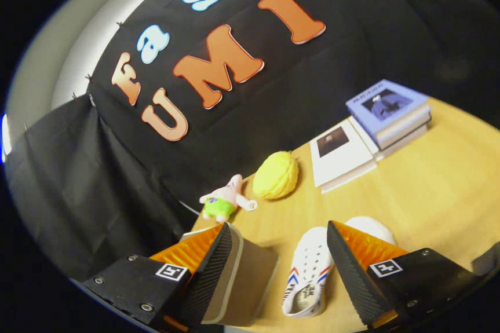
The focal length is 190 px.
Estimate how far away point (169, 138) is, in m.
0.949
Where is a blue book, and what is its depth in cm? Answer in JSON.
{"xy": [390, 108], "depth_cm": 38.8}
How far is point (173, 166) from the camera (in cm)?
104.1
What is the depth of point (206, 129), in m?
0.888
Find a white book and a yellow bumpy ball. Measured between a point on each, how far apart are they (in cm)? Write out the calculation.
White book: pixel (341, 153), depth ≈ 49.3 cm
Yellow bumpy ball: pixel (277, 175), depth ≈ 53.0 cm
Offset across the image ≈ 18.7 cm
Depth offset = 53.0 − 49.3 = 3.7 cm
Straight-line distance = √(offset across the image² + depth offset²) = √(18.7² + 3.7²) = 19.1 cm
